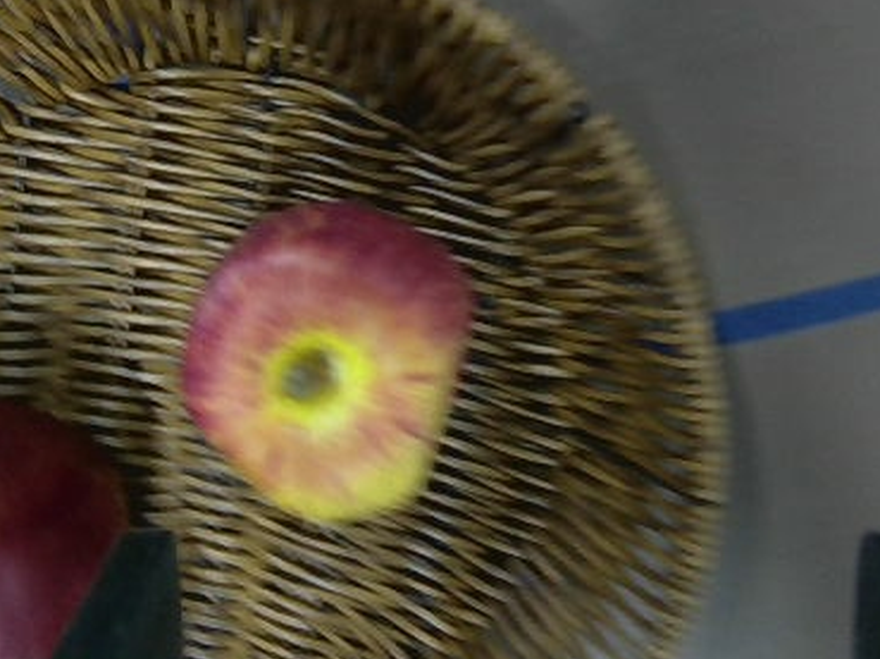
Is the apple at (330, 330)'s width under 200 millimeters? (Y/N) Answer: Y
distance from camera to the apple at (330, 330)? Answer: About 253 millimeters from the camera.
